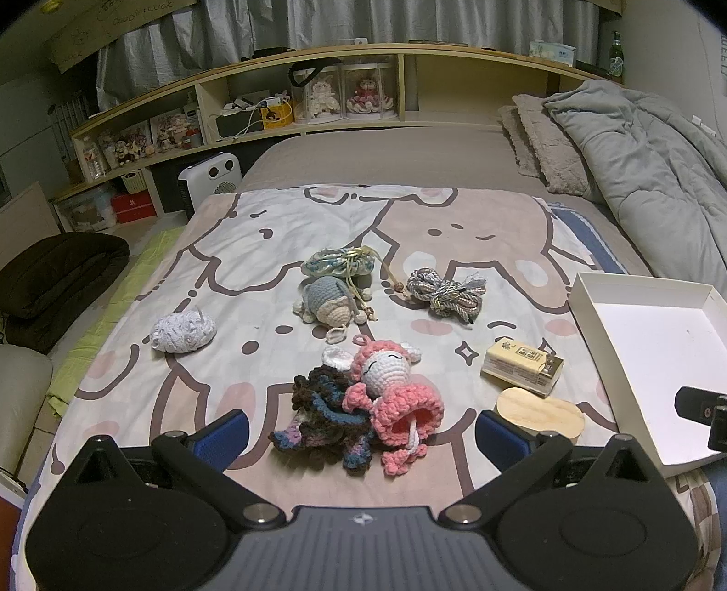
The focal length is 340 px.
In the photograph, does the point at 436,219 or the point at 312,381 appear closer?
the point at 312,381

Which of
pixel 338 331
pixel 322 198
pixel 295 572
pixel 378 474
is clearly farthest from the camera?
pixel 322 198

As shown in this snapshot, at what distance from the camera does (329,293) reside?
378 mm

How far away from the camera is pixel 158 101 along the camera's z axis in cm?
111.0

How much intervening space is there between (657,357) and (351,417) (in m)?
0.398

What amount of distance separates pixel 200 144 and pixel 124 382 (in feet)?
3.645

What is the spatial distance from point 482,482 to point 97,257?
1192 millimetres

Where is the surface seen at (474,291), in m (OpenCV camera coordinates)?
(0.130, -0.007, 0.390)

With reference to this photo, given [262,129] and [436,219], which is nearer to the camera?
[436,219]

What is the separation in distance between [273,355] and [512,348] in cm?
25.4

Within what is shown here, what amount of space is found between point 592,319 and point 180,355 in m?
0.477

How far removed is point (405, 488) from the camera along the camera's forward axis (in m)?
0.241

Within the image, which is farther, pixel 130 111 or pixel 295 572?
pixel 130 111

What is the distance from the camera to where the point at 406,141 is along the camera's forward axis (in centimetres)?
95.7

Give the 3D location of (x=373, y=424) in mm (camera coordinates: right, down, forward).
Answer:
(8, 99, 251)

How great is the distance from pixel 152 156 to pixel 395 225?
48.32 inches

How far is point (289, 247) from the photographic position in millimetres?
527

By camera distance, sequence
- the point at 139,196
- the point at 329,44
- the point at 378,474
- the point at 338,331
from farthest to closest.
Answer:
1. the point at 139,196
2. the point at 329,44
3. the point at 338,331
4. the point at 378,474

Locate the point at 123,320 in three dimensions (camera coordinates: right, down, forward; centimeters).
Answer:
(-33.2, 2.5, 39.1)

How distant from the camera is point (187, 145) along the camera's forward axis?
1122mm

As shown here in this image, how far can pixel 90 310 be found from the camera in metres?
0.815

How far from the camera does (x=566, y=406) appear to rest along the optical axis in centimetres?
27.2

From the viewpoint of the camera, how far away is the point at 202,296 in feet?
1.433
